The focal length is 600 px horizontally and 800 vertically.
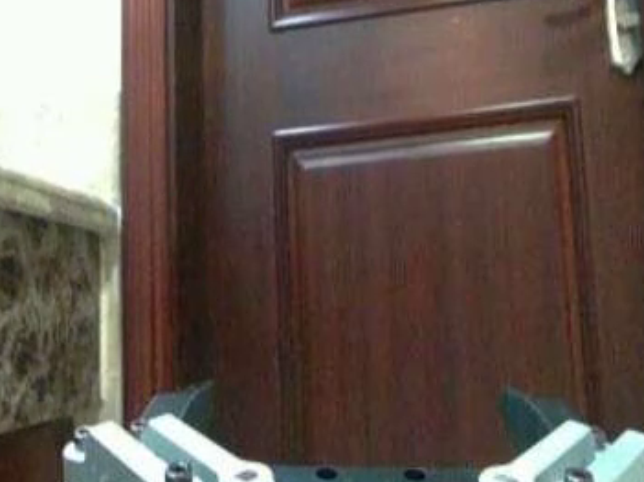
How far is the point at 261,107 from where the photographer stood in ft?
3.119

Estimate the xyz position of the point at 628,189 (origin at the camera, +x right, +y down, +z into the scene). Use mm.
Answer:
(439, -56, 847)

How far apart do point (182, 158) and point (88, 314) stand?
21.1 cm

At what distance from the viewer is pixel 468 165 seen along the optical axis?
0.890 m

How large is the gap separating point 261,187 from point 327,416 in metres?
0.283

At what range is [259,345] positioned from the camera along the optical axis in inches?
36.37

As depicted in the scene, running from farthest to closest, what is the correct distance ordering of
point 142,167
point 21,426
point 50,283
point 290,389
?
point 290,389
point 142,167
point 50,283
point 21,426

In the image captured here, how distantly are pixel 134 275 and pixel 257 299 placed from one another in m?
0.189

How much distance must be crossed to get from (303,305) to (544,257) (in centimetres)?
35.8

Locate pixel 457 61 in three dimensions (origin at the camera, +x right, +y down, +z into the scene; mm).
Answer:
(208, -207, 905)

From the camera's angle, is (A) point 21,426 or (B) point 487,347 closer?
(A) point 21,426

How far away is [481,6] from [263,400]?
0.563 meters

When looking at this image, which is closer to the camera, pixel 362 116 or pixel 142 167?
pixel 142 167

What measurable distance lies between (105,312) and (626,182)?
2.476ft

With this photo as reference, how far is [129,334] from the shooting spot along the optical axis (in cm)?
83.3

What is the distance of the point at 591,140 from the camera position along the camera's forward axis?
2.824ft

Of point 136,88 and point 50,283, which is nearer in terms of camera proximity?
point 50,283

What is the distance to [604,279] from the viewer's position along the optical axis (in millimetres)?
844

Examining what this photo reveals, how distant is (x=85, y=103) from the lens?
0.878 m

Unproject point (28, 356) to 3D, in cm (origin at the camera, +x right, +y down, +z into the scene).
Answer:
(-33.6, 9.9, 68.7)

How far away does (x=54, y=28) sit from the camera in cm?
90.9

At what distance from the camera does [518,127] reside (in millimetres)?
882

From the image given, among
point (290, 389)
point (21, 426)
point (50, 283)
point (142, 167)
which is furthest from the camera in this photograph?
point (290, 389)
